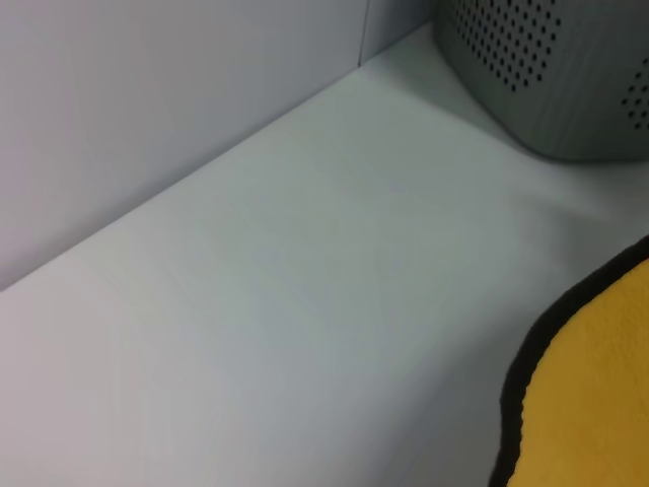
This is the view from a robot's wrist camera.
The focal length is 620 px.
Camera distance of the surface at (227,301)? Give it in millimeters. 328 mm
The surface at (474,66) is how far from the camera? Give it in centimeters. 46.7 cm
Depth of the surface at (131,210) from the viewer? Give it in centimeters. 37.4 cm
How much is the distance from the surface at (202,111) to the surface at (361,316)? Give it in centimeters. 15.8 cm
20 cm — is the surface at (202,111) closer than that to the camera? no
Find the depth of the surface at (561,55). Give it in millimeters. 384 mm
